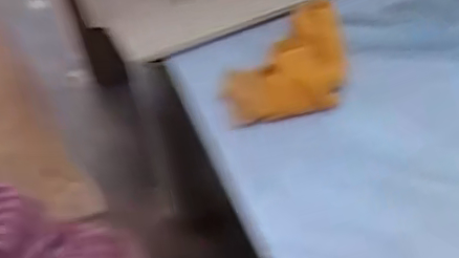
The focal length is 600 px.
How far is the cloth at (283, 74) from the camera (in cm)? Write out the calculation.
Endpoints: (222, 82), (345, 82)
Actual span ~ 12.6 cm
Apparent span = 345 - 222 = 123 px
Distance = focal length * actual span / apparent span = 600 * 12.6 / 123 = 61.5 cm
